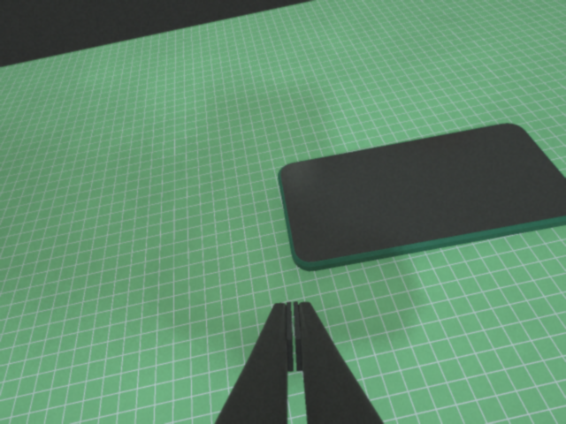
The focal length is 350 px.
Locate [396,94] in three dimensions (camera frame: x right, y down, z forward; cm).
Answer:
(8.4, -8.6, 25.7)

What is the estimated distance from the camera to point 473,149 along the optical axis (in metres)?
0.207

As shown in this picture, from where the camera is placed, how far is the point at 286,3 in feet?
7.201

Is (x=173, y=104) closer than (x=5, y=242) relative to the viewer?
No

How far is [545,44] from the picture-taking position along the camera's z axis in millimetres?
272

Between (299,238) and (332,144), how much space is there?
0.269 ft

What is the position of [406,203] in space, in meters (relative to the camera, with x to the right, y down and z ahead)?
(0.067, -0.005, 0.190)

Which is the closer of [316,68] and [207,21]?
[316,68]

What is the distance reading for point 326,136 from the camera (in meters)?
0.240

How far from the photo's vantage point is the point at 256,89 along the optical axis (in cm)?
28.2

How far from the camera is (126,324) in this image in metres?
0.177

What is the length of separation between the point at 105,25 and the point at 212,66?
2555 millimetres

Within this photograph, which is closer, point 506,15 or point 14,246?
point 14,246

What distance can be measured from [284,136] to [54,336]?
179 mm

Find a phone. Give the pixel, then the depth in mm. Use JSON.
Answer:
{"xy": [419, 196], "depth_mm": 192}

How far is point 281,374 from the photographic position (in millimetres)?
98

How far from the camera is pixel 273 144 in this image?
242 millimetres

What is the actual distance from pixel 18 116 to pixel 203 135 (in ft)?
0.583
